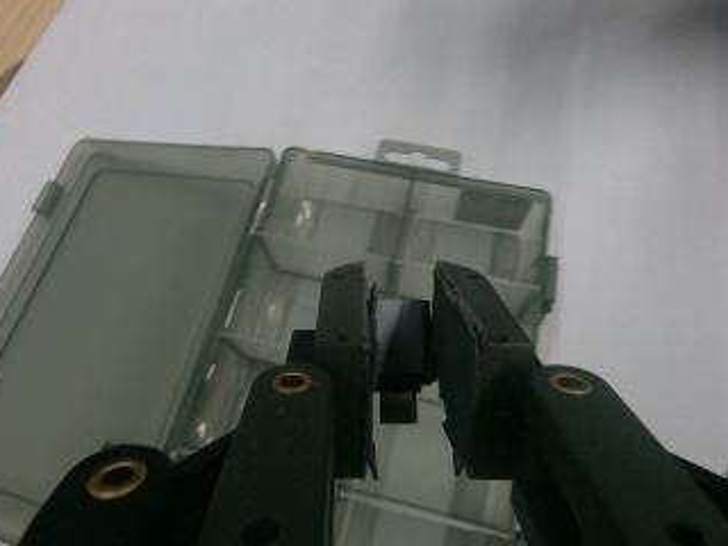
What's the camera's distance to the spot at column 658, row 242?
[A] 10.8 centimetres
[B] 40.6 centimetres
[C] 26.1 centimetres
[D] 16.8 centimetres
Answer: C
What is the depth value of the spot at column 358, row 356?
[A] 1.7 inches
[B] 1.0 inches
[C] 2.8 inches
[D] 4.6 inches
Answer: C
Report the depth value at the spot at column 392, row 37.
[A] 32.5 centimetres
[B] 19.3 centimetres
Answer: A
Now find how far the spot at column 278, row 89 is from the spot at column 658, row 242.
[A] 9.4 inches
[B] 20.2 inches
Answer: A
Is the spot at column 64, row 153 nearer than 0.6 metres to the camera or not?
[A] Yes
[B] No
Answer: A
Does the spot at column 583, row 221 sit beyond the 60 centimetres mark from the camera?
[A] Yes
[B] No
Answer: B
